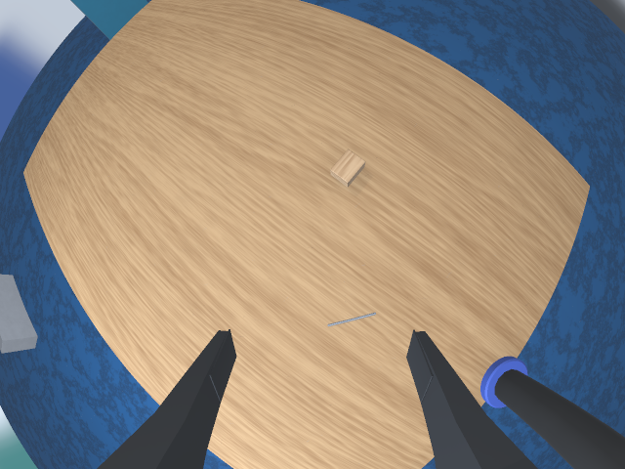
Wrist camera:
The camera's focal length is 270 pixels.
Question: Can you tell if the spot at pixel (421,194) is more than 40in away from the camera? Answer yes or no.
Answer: no

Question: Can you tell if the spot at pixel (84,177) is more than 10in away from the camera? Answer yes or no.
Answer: yes

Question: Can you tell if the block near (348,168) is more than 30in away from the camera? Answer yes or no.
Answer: no

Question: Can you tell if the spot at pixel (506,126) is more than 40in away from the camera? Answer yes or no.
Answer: no

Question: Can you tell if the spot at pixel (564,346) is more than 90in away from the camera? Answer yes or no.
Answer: no

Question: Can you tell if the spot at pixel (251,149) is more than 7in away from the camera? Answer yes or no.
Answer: yes

